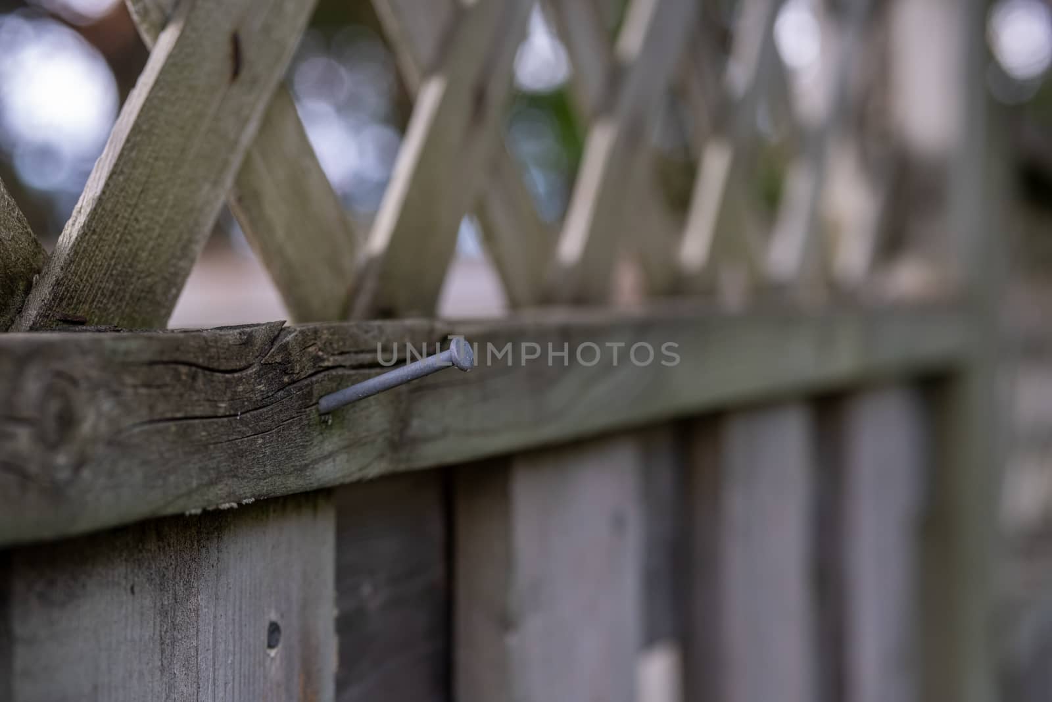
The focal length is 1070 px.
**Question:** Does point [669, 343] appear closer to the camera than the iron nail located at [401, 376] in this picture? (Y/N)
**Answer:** N

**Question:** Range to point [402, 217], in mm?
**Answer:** 345 millimetres

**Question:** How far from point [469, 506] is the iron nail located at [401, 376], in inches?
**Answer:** 4.1 inches

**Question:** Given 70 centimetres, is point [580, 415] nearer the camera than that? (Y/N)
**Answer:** Y

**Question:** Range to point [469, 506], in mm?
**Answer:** 376 millimetres

